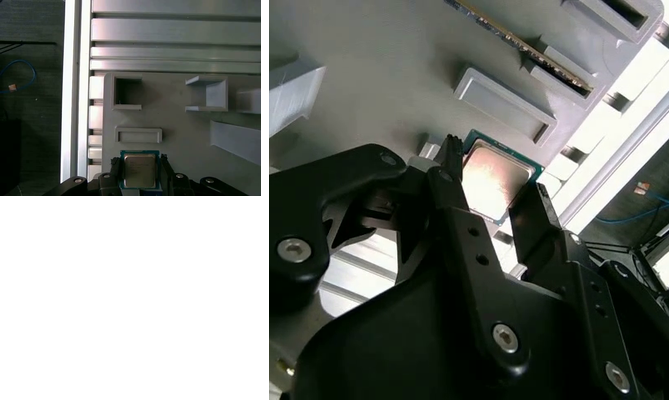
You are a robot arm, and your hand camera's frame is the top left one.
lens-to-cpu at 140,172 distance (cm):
15
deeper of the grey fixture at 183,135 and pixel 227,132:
grey fixture at 183,135
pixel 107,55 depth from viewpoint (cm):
22
